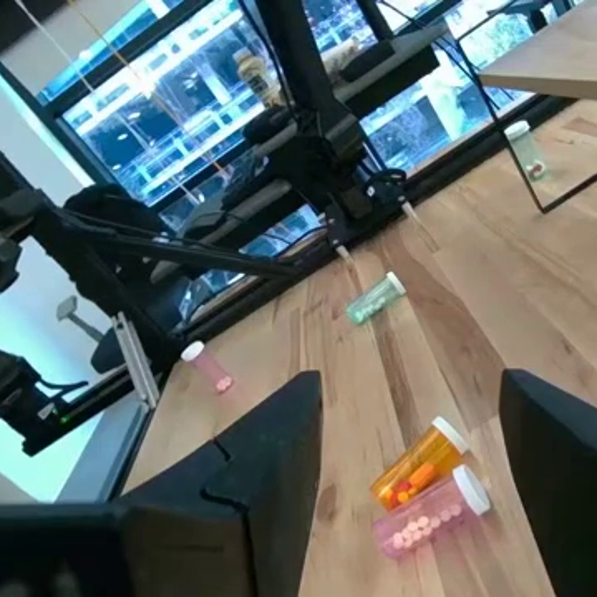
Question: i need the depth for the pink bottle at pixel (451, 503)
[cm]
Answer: 30.4 centimeters or so.

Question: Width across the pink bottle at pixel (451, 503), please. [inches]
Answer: Best guess: 1.0 inches.

